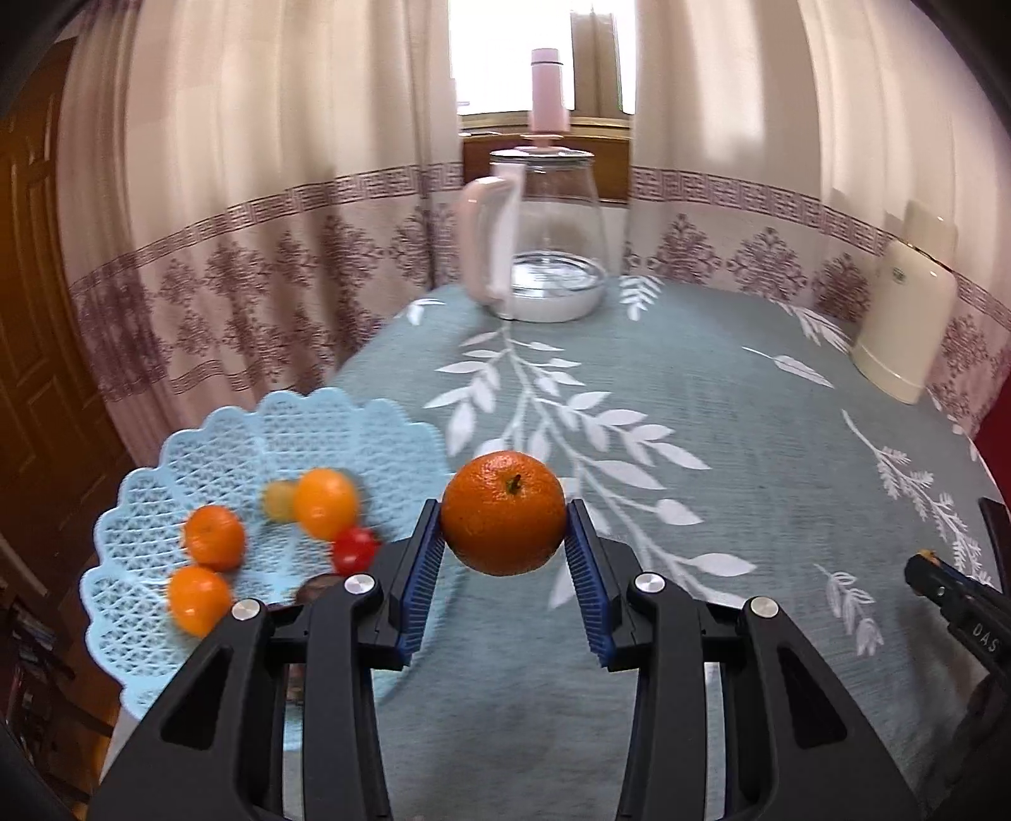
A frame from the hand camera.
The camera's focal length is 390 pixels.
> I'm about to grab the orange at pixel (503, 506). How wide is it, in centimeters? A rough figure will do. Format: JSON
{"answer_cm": 4}
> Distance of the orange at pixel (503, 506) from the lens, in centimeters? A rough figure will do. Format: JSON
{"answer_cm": 11}
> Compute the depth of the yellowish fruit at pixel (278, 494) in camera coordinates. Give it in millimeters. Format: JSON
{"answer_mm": 201}
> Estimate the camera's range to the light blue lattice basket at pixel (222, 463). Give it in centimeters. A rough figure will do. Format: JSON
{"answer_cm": 21}
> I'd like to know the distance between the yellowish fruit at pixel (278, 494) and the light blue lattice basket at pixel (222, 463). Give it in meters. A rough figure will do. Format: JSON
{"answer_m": 0.06}
